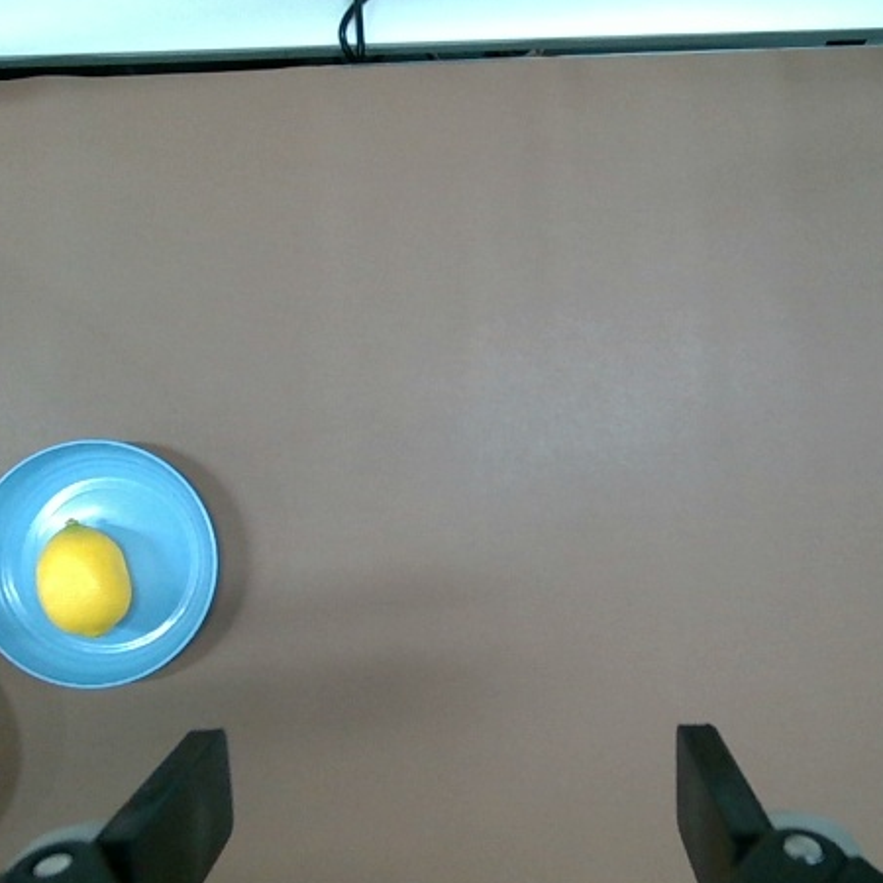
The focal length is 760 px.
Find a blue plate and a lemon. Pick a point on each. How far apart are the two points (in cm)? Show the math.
Blue plate: pixel (104, 485), depth ≈ 61.9 cm
Lemon: pixel (83, 575), depth ≈ 56.5 cm
Difference across the image ≈ 6.7 cm
Depth difference = 61.9 − 56.5 = 5.4 cm
Total distance = √(difference across the image² + depth difference²) = √(6.7² + 5.4²) = 8.6 cm
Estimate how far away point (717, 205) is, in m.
0.657
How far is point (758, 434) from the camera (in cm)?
65.2
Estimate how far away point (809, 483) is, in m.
0.652
